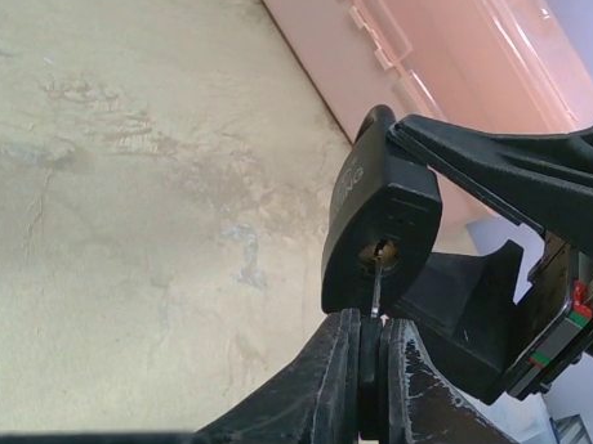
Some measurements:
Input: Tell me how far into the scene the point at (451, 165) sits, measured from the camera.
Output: 17.8 centimeters
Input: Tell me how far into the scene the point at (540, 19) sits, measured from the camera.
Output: 53.6 centimeters
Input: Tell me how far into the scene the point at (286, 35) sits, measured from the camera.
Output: 60.7 centimeters
